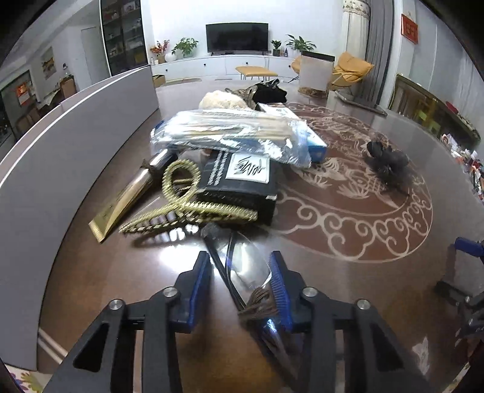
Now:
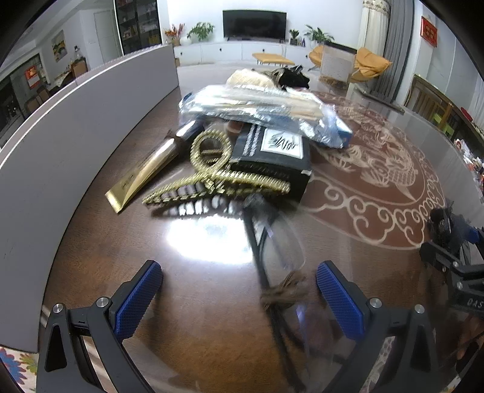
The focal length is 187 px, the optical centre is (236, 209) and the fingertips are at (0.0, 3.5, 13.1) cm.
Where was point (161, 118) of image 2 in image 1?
[143, 142]
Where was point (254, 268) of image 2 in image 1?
[228, 291]
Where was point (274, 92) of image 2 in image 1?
[243, 113]
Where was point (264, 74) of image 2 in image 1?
[237, 93]
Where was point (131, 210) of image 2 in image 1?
[113, 240]
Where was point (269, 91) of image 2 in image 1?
[238, 113]
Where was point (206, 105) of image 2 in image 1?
[175, 134]
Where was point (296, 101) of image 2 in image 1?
[264, 121]
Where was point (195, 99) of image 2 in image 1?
[166, 128]
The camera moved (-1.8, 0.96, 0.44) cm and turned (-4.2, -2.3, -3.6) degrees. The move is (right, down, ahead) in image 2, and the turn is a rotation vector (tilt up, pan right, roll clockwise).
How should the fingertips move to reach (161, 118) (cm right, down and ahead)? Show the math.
Same point in image 1: (143, 142)
Lens distortion: too large to triangulate
Depth by eye ~ 23.0 cm
Right of the camera ~ -10.8 cm
Down from the camera ~ -13.1 cm
From the fingertips = (right, down, depth) - fingertips = (-10.8, -13.1, 23.0) - (0.0, 3.5, 13.1) = (-10.8, -16.6, 9.9) cm
Between the fingers? no
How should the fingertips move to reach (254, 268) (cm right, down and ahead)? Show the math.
Same point in image 1: (228, 291)
Lens distortion: too large to triangulate
Depth by eye ~ 11.7 cm
Right of the camera = (x - centre x) * depth / focal length = (254 - 236) * 11.7 / 187 = 1.1 cm
Down from the camera = (y - centre y) * depth / focal length = (268 - 209) * 11.7 / 187 = 3.7 cm
From the fingertips = (right, down, depth) - fingertips = (1.1, 3.7, 11.7) - (0.0, 3.5, 13.1) = (1.1, 0.2, -1.4) cm
Between the fingers? yes
